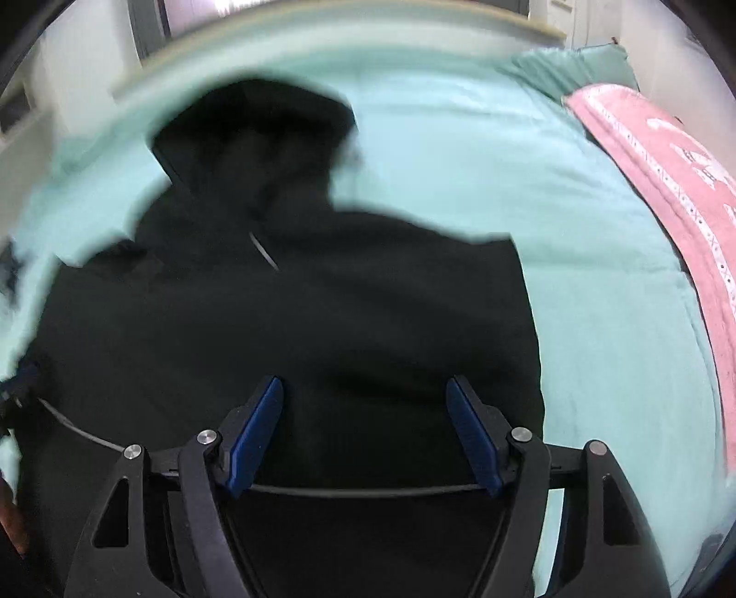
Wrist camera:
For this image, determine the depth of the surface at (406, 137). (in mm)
It's roughly 309 millimetres from the lens.
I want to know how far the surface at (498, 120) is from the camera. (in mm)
The surface at (498, 120) sits about 340 millimetres away.
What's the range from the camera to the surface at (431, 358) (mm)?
Estimated at 134 millimetres.
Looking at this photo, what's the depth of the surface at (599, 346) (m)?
Maybe 0.154 metres.
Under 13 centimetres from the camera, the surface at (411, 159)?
No.
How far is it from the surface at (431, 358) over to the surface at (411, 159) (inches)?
Looks like 9.5 inches.
